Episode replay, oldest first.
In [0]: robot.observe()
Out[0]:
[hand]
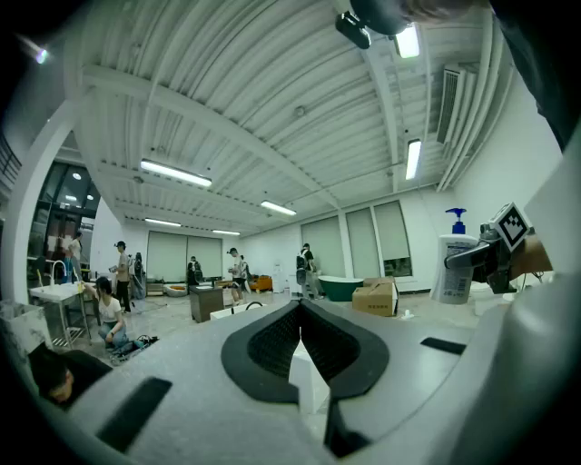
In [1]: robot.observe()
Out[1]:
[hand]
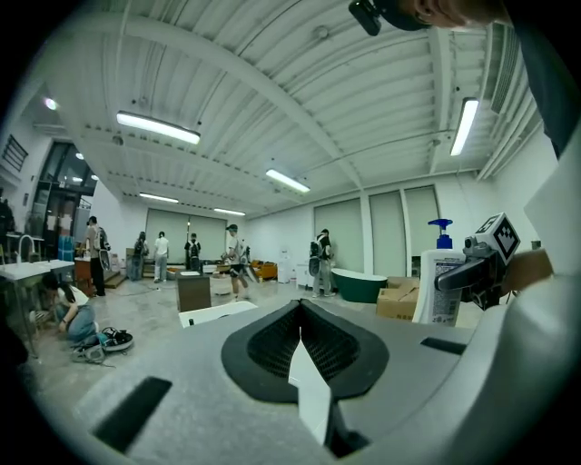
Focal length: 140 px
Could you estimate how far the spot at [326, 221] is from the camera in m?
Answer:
4.06 meters
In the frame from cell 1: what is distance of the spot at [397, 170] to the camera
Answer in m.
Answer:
2.58 meters
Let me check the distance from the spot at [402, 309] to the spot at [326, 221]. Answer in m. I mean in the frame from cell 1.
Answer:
3.01 meters
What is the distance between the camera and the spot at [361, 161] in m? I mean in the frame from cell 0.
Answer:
2.33 meters
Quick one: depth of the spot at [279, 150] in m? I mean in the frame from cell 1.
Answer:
2.24 meters
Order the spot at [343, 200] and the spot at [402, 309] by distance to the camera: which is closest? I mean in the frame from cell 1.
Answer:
the spot at [402, 309]
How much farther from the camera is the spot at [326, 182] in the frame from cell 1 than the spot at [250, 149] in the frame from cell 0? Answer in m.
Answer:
1.74 meters
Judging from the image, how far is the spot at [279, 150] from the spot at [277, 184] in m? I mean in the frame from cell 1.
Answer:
1.32 meters
